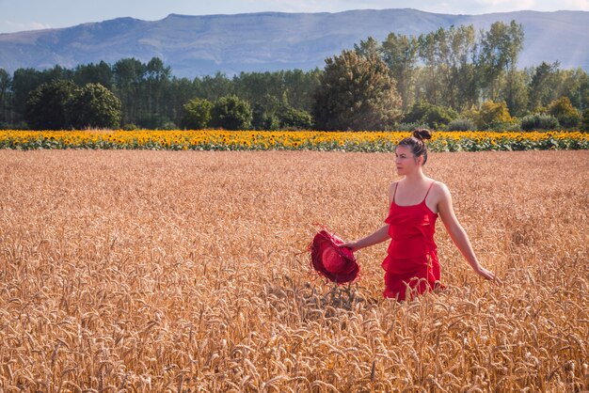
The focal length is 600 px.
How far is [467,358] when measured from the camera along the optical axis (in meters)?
2.94

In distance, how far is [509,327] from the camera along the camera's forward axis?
279 centimetres

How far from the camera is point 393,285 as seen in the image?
4066 millimetres

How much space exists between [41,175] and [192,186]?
3596 mm

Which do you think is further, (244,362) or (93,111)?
(93,111)

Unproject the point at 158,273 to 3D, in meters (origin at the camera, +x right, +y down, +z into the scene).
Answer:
(-0.94, 0.53, 4.13)

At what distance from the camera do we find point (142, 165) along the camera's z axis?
15.6 meters

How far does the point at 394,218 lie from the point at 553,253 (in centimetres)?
215

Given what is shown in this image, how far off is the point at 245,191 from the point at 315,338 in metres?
7.31

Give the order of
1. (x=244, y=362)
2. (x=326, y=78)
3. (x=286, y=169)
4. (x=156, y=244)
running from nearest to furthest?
(x=244, y=362), (x=156, y=244), (x=286, y=169), (x=326, y=78)

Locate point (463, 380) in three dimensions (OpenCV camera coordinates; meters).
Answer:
(0.77, 0.84, 2.71)

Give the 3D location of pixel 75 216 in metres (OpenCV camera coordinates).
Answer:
(-2.58, 0.24, 7.03)

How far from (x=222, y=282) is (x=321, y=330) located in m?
1.13

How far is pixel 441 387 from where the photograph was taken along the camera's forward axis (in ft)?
7.79

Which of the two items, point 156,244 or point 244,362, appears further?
point 156,244

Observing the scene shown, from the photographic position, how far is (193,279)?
14.0ft

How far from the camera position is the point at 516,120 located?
48.0 m

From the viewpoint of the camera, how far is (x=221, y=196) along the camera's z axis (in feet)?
30.7

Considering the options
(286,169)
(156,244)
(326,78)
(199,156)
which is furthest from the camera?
(326,78)

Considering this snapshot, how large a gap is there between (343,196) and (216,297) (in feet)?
20.4

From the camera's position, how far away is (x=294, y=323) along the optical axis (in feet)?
11.1

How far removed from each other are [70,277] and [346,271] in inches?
73.9
